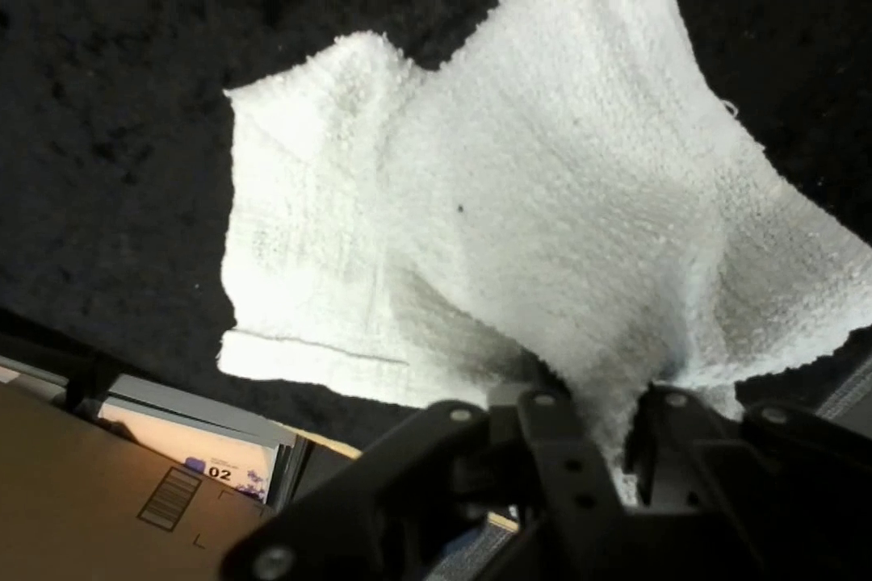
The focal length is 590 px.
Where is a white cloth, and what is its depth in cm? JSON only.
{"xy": [511, 204], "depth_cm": 16.4}
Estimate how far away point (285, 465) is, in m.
0.732
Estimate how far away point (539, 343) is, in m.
0.155
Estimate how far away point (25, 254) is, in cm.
21.3
